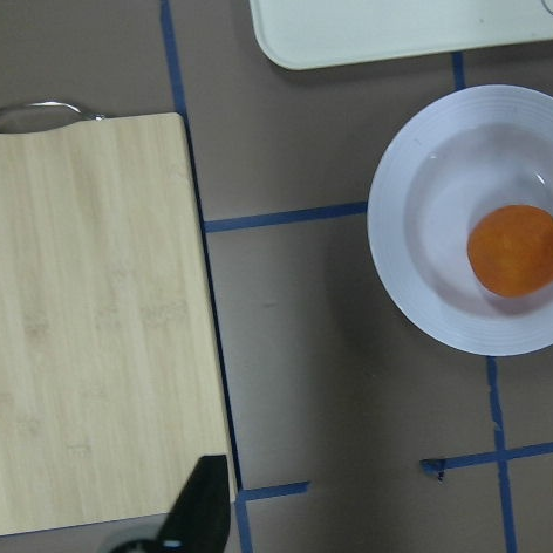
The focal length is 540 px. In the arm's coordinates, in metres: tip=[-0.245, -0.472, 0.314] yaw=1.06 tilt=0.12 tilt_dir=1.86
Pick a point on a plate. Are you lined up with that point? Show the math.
Plate: at (438, 166)
Spot straight below the gripper: (334, 330)
Offset right in the picture ~ 0.091 m
Offset up in the picture ~ 0.140 m
Picture right, in the arm's axes = (cos(yaw), sin(yaw)) = (cos(1.06), sin(1.06)) = (0.489, 0.872)
Picture up, in the arm's axes = (-sin(yaw), cos(yaw)) = (-0.872, 0.489)
Move = offset right * picture right + offset up * picture up = 0.091 * (0.489, 0.872) + 0.140 * (-0.872, 0.489) = (-0.078, 0.148) m
Goal = tip + move = (-0.245, -0.472) + (-0.078, 0.148) = (-0.323, -0.324) m
Distance to move = sqrt((-0.078)**2 + 0.148**2) = 0.167 m
Lined up (within 0.02 m)? 0.167 >= 0.02, so no
